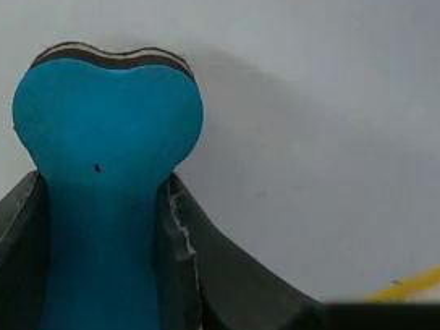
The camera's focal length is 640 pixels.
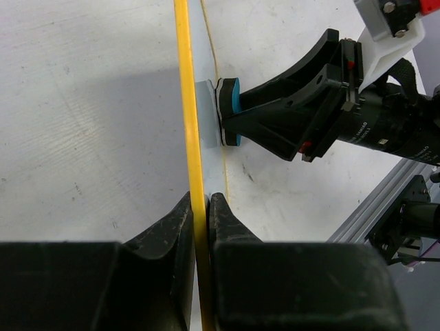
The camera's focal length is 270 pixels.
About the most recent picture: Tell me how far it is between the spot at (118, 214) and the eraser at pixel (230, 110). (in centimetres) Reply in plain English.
14.9 cm

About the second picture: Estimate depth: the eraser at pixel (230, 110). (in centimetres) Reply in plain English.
Depth: 26.1 cm.

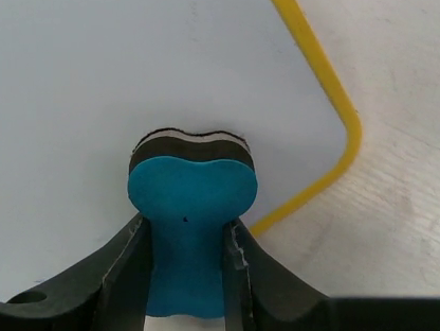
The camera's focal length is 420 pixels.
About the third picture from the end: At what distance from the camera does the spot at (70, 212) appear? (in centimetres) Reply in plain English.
The depth is 13.4 cm.

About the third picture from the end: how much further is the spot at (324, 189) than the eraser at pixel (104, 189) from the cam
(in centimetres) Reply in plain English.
7.5 cm.

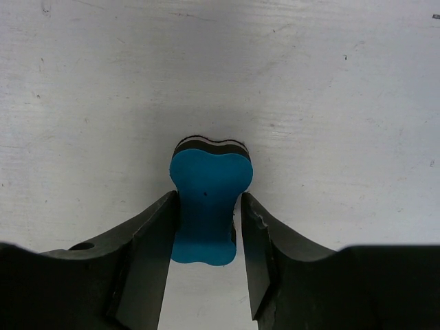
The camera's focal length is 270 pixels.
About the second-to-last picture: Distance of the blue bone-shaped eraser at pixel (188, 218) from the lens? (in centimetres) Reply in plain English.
Estimated at 13.0 cm.

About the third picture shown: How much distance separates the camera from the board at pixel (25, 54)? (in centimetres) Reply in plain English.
Roughly 23.0 cm.

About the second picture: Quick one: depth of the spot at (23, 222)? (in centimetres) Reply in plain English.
Close to 22.7 cm.

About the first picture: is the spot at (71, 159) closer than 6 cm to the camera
nope

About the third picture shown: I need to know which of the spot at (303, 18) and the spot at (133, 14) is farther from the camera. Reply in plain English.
The spot at (133, 14) sits farther back.

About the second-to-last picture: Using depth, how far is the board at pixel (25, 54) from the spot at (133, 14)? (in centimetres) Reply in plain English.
Just about 6.9 cm.

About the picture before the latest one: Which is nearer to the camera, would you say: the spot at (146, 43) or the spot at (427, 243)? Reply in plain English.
I'd say the spot at (427, 243).

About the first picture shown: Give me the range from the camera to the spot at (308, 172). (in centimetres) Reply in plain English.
Depth: 20.3 cm.

